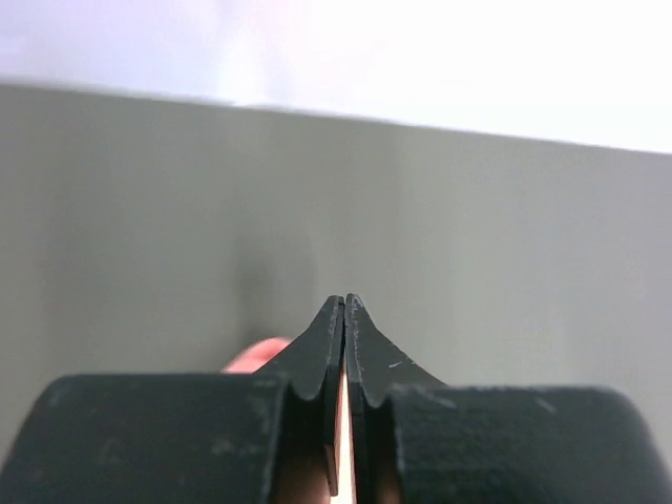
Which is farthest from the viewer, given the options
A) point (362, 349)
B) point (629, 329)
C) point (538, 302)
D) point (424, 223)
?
point (629, 329)

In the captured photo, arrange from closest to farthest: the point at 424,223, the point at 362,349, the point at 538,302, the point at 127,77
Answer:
the point at 362,349 < the point at 127,77 < the point at 424,223 < the point at 538,302

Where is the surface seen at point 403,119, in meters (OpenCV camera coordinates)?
(0.034, -0.072, 0.220)

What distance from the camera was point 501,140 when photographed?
0.253 metres

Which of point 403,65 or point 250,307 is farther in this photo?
point 403,65

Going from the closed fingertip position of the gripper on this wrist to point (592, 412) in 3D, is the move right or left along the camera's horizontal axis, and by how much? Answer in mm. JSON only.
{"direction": "right", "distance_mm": 19}

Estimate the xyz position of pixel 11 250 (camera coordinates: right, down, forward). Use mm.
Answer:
(-115, -1, 141)

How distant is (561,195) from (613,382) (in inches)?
5.06

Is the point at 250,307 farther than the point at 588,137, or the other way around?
the point at 588,137

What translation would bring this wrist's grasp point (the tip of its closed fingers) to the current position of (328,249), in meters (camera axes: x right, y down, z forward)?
(-0.007, -0.021, 0.044)

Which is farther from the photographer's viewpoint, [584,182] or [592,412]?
[584,182]

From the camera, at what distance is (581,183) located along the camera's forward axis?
0.922 ft

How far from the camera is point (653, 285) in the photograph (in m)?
0.302

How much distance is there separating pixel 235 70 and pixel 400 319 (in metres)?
0.140

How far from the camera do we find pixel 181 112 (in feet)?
0.566

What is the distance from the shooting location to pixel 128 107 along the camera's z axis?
0.537ft

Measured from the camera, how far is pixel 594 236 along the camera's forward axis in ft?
0.918

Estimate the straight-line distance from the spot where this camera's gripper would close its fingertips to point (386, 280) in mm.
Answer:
59

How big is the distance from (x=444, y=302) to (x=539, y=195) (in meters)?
0.105

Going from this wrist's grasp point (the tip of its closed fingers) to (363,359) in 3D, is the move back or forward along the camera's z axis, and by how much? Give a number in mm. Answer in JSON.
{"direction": "back", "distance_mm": 60}

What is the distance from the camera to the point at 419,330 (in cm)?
20.9

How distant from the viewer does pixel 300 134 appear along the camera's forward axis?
196 millimetres

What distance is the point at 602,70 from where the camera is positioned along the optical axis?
29.4 centimetres

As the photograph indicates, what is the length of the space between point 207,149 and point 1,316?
9.5cm

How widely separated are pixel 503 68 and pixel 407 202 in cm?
12.0

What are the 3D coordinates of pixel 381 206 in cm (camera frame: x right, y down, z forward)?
(2.0, -2.4, 20.9)

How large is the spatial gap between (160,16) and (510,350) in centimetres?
24.1
